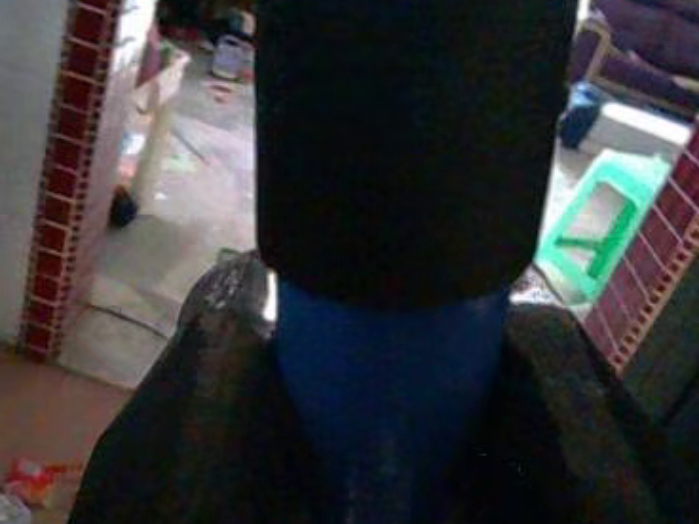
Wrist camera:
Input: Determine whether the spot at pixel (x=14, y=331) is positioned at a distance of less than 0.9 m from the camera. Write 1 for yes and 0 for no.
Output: 0
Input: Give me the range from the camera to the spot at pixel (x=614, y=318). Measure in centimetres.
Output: 130.0 cm.
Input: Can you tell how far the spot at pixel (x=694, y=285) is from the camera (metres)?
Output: 1.150 m.
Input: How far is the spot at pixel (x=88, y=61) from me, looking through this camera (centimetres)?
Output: 104.6 cm.
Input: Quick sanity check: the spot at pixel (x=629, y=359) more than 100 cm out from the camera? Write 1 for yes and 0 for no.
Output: 1
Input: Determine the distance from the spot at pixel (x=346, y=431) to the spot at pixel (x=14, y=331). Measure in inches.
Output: 53.2 in.
